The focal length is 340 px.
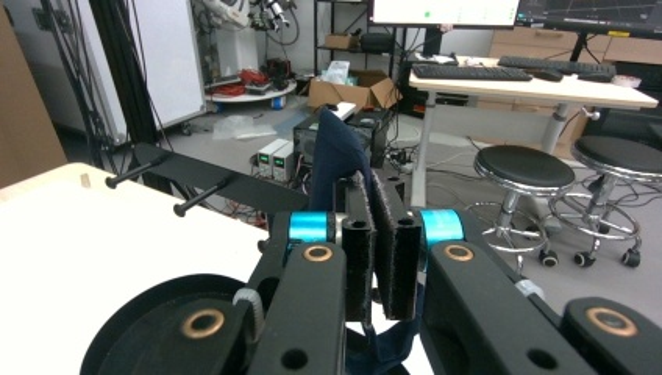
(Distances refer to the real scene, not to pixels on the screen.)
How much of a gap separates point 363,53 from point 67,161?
2.239 m

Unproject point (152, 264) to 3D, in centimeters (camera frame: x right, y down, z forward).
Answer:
(-22.0, 9.6, 41.8)

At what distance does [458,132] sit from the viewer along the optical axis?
5.713ft

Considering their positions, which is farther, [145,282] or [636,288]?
[636,288]

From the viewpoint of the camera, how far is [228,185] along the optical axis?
23.3 centimetres

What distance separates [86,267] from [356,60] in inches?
111.85

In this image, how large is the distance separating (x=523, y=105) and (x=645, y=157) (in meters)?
0.519

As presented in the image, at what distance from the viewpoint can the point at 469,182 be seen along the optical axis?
6.255 ft

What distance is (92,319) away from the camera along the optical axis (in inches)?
13.70

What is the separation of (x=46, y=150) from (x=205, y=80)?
4.272 ft

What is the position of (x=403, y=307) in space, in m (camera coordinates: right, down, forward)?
(0.019, 0.031, 0.087)

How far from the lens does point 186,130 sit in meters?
2.422

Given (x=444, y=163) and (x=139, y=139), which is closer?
(x=139, y=139)

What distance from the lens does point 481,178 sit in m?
1.931

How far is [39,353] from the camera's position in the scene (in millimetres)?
315

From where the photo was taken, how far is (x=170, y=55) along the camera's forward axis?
210.2 centimetres

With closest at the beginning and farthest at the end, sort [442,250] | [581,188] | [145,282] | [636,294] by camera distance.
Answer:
[442,250] → [145,282] → [636,294] → [581,188]
